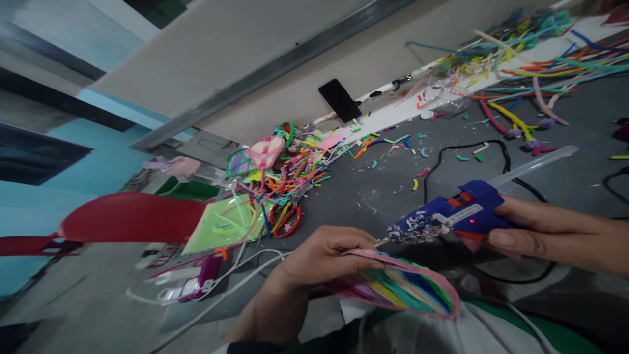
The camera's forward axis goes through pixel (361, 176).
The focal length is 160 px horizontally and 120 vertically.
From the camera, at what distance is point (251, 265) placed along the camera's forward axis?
367 millimetres

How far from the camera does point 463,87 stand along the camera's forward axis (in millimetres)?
452

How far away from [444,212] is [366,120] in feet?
1.691

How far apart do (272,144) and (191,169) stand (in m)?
0.269

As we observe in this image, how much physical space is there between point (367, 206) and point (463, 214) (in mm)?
234

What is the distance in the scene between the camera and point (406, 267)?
159 mm

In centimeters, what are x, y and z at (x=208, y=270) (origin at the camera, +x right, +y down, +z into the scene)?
(-37.5, 30.6, 38.4)

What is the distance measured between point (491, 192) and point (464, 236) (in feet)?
0.206

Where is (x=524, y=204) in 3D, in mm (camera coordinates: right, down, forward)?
(128, 29, 123)

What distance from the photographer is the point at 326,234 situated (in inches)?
6.81

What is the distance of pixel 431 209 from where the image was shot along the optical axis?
133 mm

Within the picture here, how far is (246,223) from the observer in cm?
45.6

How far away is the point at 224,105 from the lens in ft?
1.458

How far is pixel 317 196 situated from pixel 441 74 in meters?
0.647

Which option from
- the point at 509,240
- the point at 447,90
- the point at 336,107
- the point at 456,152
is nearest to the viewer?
the point at 509,240

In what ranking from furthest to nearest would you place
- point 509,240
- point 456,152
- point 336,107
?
point 336,107 → point 456,152 → point 509,240

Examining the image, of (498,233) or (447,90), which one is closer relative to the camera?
(498,233)

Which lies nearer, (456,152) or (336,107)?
(456,152)

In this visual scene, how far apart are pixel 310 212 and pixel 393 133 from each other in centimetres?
37.2

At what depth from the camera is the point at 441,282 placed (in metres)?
0.166

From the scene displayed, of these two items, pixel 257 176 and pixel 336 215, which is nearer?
pixel 336 215

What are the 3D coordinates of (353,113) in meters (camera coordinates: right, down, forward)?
(-0.026, -0.295, 0.546)

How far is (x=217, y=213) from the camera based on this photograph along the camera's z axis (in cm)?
54.9
